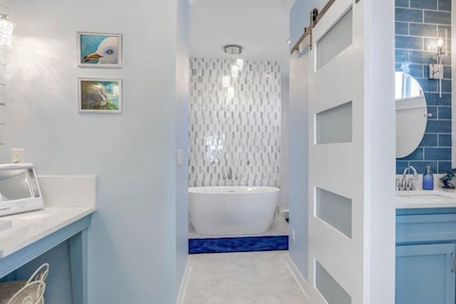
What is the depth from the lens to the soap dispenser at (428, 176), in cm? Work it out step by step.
Edges: (428, 165), (428, 190)
Physical size across the line of sight ≈ 18.0 cm
Apparent size = 190 − 165 = 25 px
Focal length ≈ 300 px
Distance = focal length × physical size / apparent size = 300 × 18.0 / 25 = 216.0 cm
